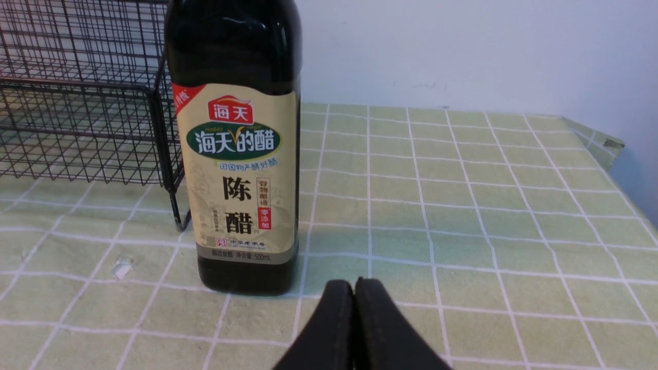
For this image, determine the depth of pixel [479, 120]. Tell me briefly.
The z-distance from the camera to pixel [479, 120] is 55.7 centimetres.

distance camera pixel [490, 76]
Tell me briefly.
From the lens, pixel [490, 76] is about 55.0 centimetres away.

Could you check if pixel [523, 205] is closer to the camera than 20 centimetres?
no

For the log: distance between pixel [490, 76] and pixel [523, 205]? Answer in a sentence.
The vector from pixel [490, 76] to pixel [523, 205] has a length of 19.8 centimetres.

Length of the straight line joining pixel [500, 128] and pixel [331, 352]? Tell me briefly.
Going straight from pixel [500, 128] to pixel [331, 352] covers 50.8 centimetres.

Guess how far pixel [267, 37] is from the lens. Tell me briefly.
The camera's distance to pixel [267, 37] comes out to 20.9 centimetres.

distance from camera to pixel [331, 352]? Answer in a sentence.
From where the picture was taken, pixel [331, 352] is about 8.1 centimetres away.

